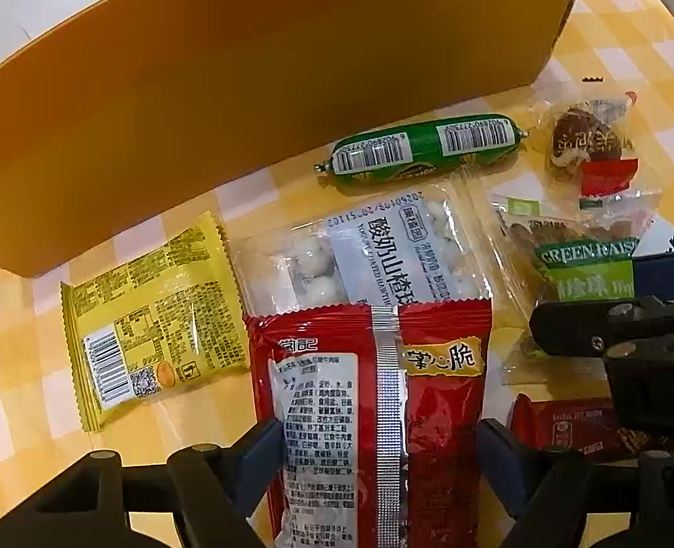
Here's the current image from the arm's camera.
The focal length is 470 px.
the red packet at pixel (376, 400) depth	14.2 centimetres
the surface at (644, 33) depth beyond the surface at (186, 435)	5.1 centimetres
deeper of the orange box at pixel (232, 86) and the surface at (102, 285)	The surface at (102, 285)
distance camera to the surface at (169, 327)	17.9 centimetres
